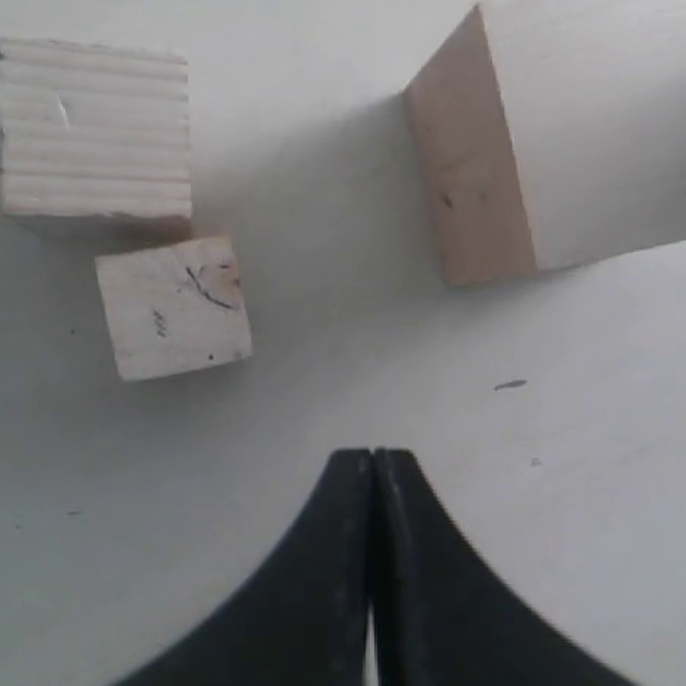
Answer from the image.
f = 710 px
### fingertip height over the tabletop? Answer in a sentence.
To bring its tips level with the tabletop, the hand must descend 14.6 cm.

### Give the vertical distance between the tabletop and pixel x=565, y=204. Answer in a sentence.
Relative to the tabletop, the height of pixel x=565, y=204 is 9.9 cm.

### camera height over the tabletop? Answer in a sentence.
The lens's height over the tabletop is 26.3 cm.

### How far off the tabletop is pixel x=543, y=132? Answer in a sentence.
Measured up from the tabletop, pixel x=543, y=132 is at 10.0 cm.

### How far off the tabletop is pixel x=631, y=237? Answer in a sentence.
Measured up from the tabletop, pixel x=631, y=237 is at 10.0 cm.

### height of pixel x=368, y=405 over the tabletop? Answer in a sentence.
Relative to the tabletop, the height of pixel x=368, y=405 is 0.0 cm.

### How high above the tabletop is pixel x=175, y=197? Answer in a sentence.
Relative to the tabletop, the height of pixel x=175, y=197 is 4.9 cm.

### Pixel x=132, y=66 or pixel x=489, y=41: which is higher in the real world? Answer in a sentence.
The one that's higher is pixel x=489, y=41.

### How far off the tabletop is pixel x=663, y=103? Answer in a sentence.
Relative to the tabletop, the height of pixel x=663, y=103 is 10.3 cm.

